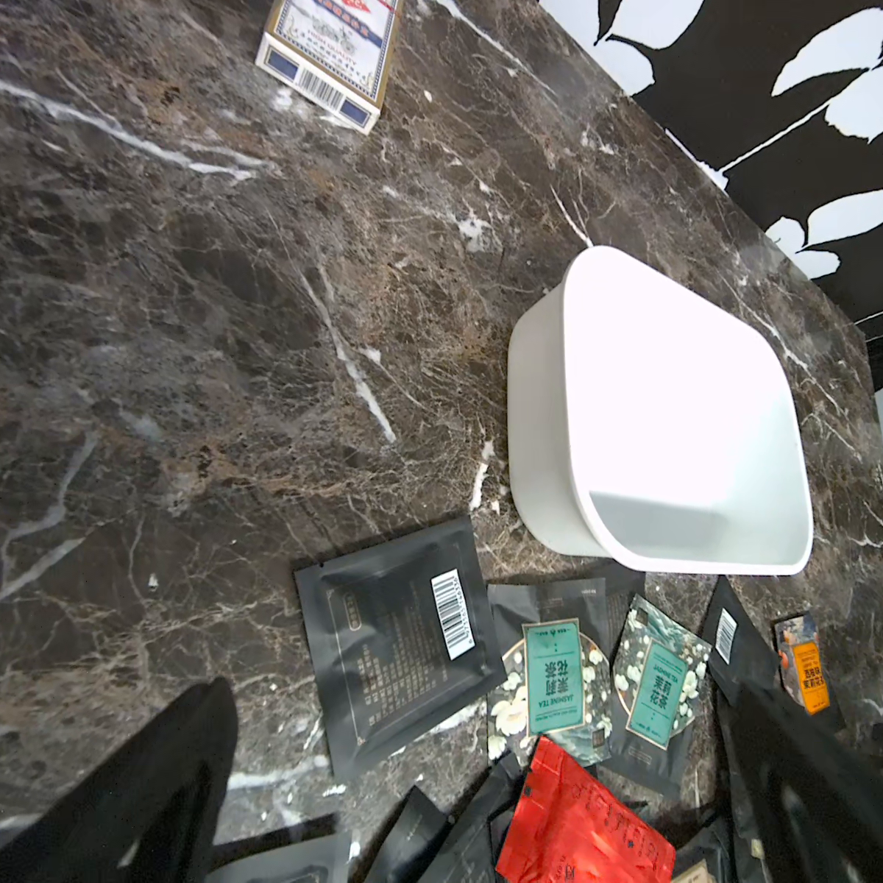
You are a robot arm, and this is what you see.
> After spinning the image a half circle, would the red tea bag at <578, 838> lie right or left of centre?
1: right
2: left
2
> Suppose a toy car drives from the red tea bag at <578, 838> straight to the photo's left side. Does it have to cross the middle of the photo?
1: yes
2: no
1
